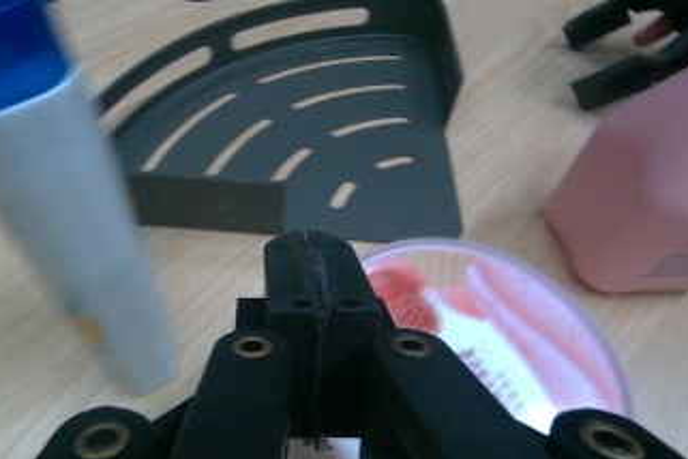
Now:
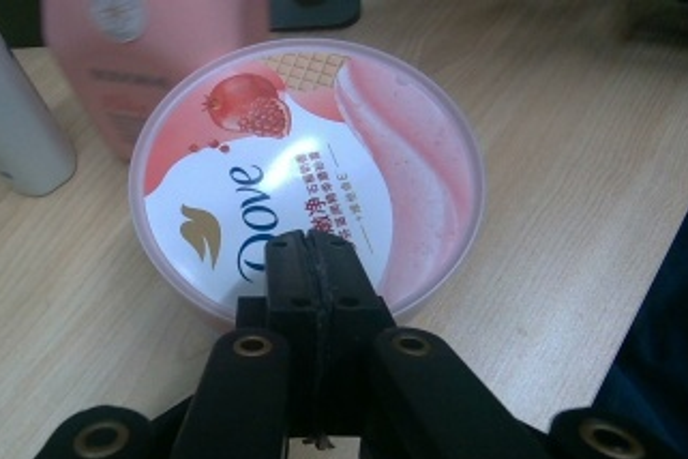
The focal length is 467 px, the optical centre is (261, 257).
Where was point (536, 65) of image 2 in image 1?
[640, 314]
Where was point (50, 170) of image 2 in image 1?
[157, 375]
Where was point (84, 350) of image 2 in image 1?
out of view
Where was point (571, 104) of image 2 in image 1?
[683, 363]
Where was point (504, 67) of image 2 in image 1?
[608, 312]
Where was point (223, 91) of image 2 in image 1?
hidden
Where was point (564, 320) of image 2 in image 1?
out of view
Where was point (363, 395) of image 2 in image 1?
on the gripper
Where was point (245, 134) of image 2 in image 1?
hidden
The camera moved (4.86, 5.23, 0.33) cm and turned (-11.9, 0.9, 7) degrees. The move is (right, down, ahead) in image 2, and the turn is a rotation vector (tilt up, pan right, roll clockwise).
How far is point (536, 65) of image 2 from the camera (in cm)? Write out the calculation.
Same point in image 1: (640, 314)
Lens distortion: small
Without the rotation = (640, 314) rotated by (11.9, -0.9, -7) degrees = (629, 171)
Shift in y = 171 - 65 = 106 px
Pixels from centre = 171 - 257 = -86 px
Depth = (focal length * move down - pixels from centre * move ahead) / shift = (467 * 5.23 - (-86) * 0.33) / 106 = (2442.41 - (-28.38)) / 106 = 2470.79 / 106 = 23.3 cm
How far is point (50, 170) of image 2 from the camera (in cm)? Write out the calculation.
Same point in image 1: (157, 375)
Lens distortion: small
Without the rotation = (157, 375) rotated by (11.9, -0.9, -7) degrees = (162, 288)
Shift in y = 288 - 170 = 118 px
Pixels from centre = 288 - 257 = 31 px
Depth = (focal length * move down - pixels from centre * move ahead) / shift = (467 * 5.23 - 31 * 0.33) / 118 = (2442.41 - 10.23) / 118 = 2432.18 / 118 = 20.6 cm
